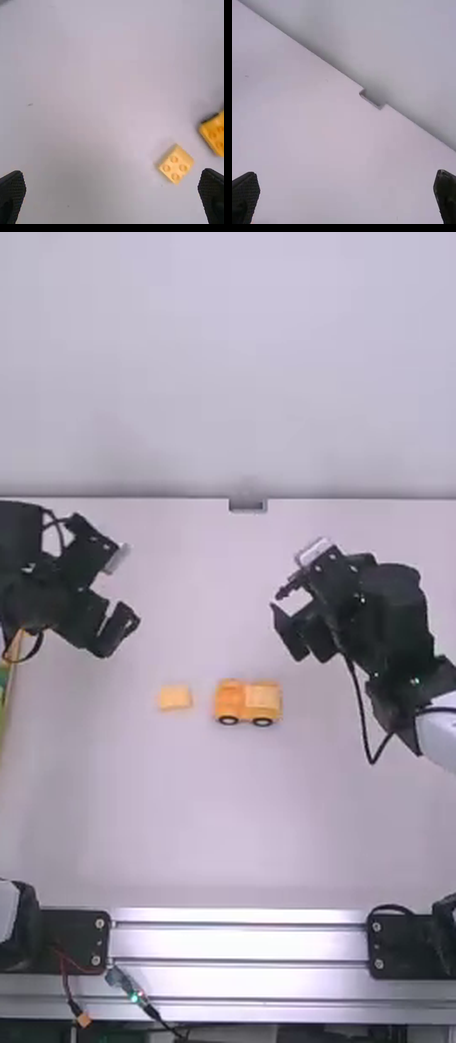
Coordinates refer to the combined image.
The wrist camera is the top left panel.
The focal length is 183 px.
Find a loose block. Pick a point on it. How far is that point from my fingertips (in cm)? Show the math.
Where the fingertips would meet: pixel (112, 179), depth: about 9.5 cm
Loose block: pixel (175, 164), depth: about 24.8 cm
Forward = object depth - fingertip depth = 24.8 - 9.5 = 15.3 cm
Right of the fingertips: about 8.6 cm
Down from the fingertips: about 3.6 cm
Distance = sqrt(forward^2 + right^2 + down^2) = sqrt(15.3^2 + 8.6^2 + 3.6^2) = 17.9 cm
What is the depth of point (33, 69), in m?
0.29
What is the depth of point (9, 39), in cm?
30.1
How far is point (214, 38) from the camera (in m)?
0.31
